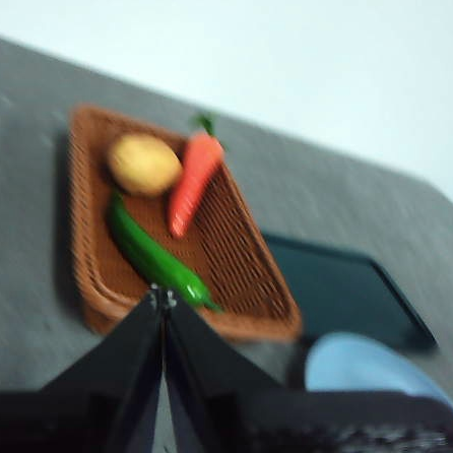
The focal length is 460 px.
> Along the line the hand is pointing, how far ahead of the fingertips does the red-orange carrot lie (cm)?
37.8 centimeters or so.
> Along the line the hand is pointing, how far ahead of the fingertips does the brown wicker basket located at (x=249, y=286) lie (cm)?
26.4 centimeters or so.
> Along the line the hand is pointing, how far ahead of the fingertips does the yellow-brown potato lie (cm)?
35.4 centimeters or so.
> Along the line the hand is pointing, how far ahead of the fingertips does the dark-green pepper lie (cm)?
25.4 centimeters or so.
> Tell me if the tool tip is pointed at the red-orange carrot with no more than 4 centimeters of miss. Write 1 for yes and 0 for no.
0
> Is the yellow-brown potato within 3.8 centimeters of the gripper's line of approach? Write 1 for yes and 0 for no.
0
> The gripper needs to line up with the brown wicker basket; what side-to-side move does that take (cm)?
8.1 centimeters to the right.
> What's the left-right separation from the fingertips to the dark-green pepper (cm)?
Close to 0.8 centimeters to the left.
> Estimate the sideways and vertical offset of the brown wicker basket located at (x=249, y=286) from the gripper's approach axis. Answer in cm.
Shift 8.1 centimeters to the right and 14.7 centimeters down.
